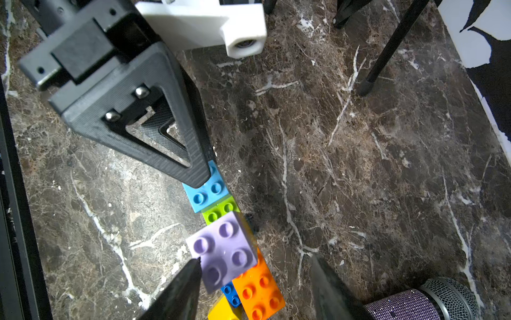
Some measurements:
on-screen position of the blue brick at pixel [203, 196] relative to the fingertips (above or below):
above
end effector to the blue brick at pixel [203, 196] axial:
2 inches
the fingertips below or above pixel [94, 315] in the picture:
above
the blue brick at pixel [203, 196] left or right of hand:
left
